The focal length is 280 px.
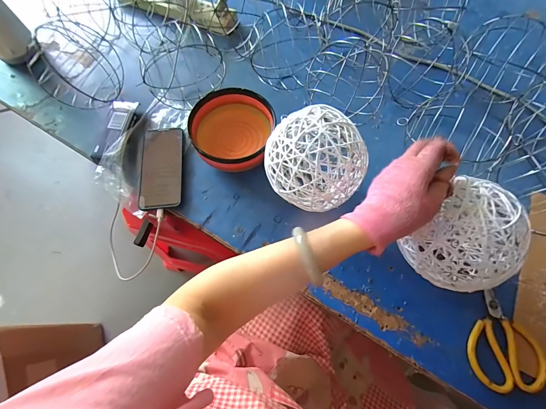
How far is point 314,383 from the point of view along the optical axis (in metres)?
0.537

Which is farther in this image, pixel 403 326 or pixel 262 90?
pixel 262 90

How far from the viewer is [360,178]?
0.408 meters

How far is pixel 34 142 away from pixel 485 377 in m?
1.760

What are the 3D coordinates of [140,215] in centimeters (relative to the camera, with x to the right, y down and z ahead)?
(-23.6, 1.9, 50.6)

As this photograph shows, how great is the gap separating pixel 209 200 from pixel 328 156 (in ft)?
0.779

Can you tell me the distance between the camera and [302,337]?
0.517 metres

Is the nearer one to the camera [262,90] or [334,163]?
[334,163]

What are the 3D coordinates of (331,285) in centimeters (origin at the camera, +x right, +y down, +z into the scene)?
(9.3, 12.8, 45.0)

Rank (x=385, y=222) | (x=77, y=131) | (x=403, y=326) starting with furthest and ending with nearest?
(x=77, y=131), (x=403, y=326), (x=385, y=222)

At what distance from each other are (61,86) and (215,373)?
0.624 metres

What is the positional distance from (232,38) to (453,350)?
0.759m

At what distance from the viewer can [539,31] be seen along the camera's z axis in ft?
1.718

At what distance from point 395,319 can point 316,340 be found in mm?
159

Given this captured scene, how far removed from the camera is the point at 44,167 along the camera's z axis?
4.235ft

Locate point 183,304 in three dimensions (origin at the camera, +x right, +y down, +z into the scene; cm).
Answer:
(-9.3, 10.4, 29.3)

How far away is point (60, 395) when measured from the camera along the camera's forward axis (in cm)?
17.7

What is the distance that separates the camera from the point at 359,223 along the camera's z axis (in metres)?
0.305

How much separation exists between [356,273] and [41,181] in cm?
143.4

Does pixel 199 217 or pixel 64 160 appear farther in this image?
pixel 64 160

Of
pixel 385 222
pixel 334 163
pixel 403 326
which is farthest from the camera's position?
pixel 403 326

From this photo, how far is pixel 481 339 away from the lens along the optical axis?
415mm

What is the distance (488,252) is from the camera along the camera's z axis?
32.9 centimetres
